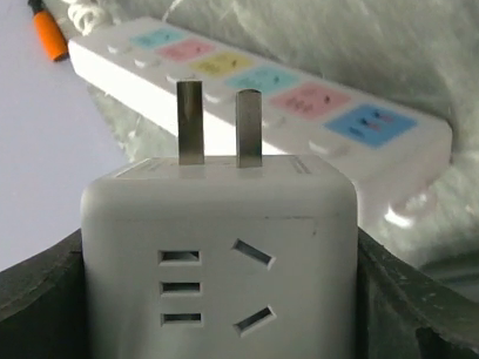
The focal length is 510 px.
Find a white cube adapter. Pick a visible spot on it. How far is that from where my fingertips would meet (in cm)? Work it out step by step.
Where the fingertips would meet: at (232, 225), depth ~ 14.9 cm
White cube adapter: at (222, 234), depth ~ 9.7 cm
Ahead = object depth - fingertip depth = 9.7 - 14.9 = -5.2 cm
Right of the fingertips ~ 0.0 cm
Down from the fingertips ~ -0.4 cm
Total distance = sqrt(ahead**2 + right**2 + down**2) = sqrt((-5.2)**2 + 0.0**2 + (-0.4)**2) = 5.2 cm
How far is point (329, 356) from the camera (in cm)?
10.0
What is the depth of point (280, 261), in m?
0.098
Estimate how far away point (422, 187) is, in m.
0.237
